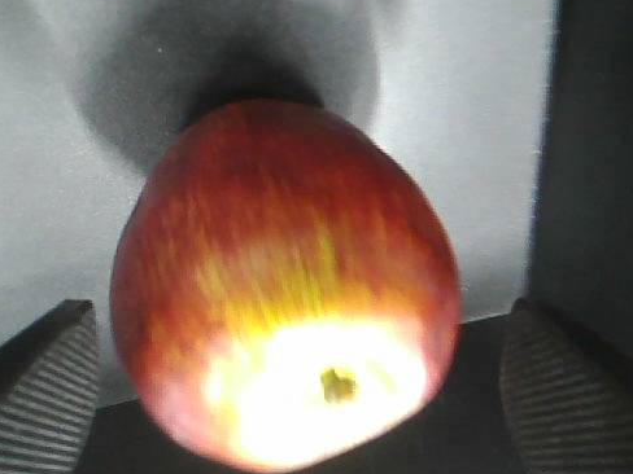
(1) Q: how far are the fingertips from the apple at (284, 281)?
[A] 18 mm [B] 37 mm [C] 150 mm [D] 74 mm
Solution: [A] 18 mm
